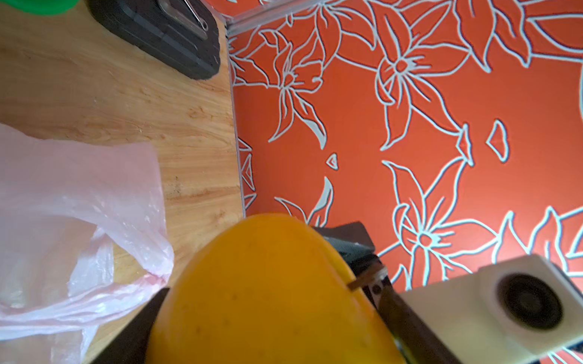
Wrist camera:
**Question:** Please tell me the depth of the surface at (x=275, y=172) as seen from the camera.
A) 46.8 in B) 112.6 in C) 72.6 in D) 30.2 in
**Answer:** D)

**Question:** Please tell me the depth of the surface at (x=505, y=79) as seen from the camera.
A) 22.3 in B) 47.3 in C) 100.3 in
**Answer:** A)

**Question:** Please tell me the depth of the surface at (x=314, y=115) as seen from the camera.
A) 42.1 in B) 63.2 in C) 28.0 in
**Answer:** C)

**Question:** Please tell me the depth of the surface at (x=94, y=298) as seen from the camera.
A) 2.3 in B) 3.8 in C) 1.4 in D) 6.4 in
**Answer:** D)

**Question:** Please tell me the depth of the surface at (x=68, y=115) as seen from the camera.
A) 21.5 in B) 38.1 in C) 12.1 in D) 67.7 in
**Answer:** C)

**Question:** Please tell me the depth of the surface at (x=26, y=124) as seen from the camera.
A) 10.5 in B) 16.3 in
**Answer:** A)

